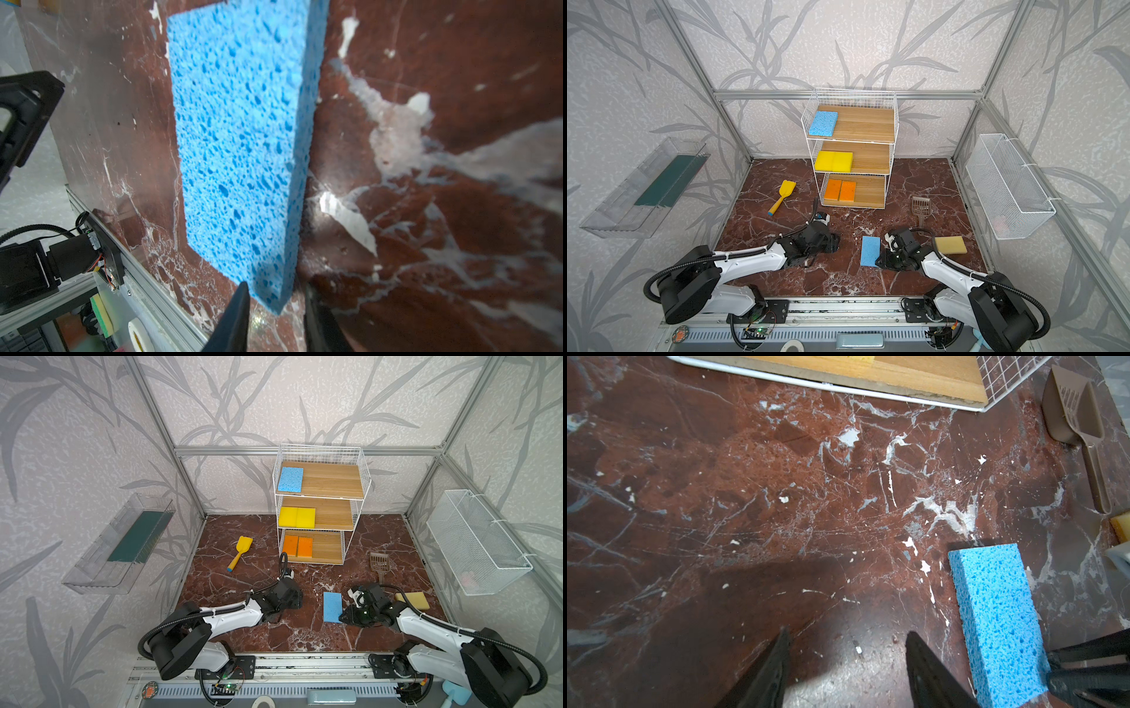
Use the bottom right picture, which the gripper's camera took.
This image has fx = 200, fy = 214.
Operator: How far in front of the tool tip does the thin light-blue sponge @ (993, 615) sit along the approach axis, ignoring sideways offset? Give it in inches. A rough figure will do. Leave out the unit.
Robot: 2
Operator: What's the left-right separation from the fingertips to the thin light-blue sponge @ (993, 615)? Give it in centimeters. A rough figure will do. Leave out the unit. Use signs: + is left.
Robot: -13
